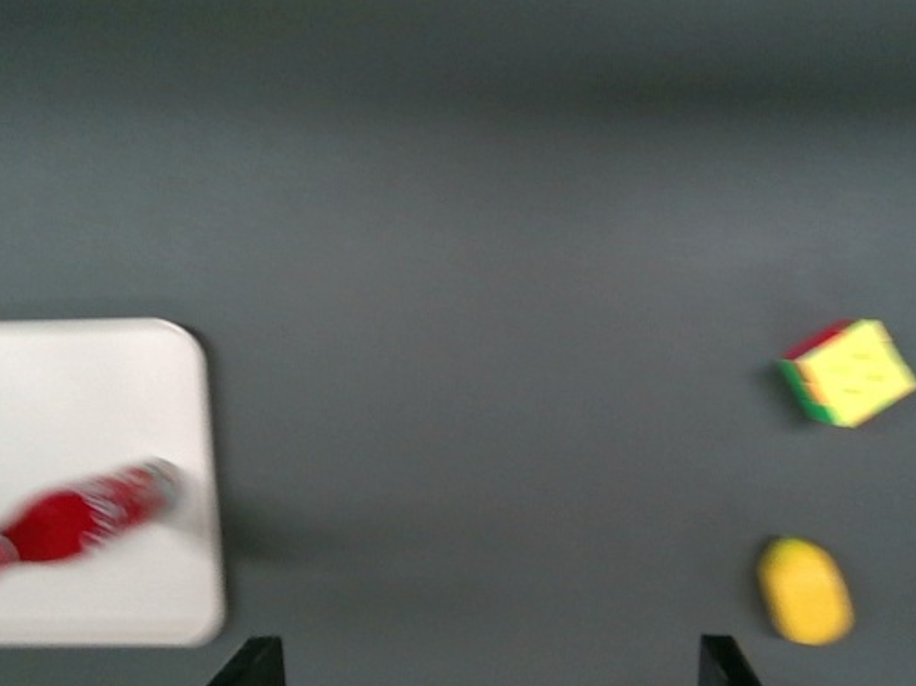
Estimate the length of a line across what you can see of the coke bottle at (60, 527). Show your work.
Physical span ~ 4.2 cm
Endpoints: (49, 493), (70, 557)
Span in the image = sqrt((70 - 49)**2 + (557 - 493)**2) = 67 px
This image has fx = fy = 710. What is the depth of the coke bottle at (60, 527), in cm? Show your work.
Depth = focal length * physical span / span in the image = 710 * 4.2 / 67 = 44.5 cm
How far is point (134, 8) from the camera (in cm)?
53.1
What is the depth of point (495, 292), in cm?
54.2
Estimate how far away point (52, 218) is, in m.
0.548
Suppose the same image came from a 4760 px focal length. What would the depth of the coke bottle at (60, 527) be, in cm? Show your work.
Depth = focal length * physical span / span in the image = 4760 * 4.2 / 67 = 298.4 cm
